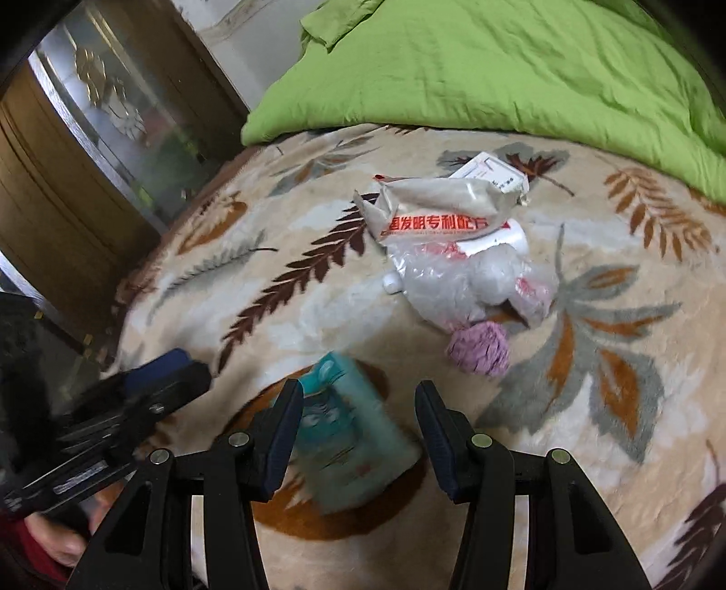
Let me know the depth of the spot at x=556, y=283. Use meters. 0.143
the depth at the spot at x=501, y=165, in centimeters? 18.3
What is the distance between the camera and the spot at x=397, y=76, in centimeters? 30.4
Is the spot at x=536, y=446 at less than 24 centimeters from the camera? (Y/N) Y
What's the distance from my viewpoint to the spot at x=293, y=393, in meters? 0.108
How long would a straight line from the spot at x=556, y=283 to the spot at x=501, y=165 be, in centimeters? 11.0
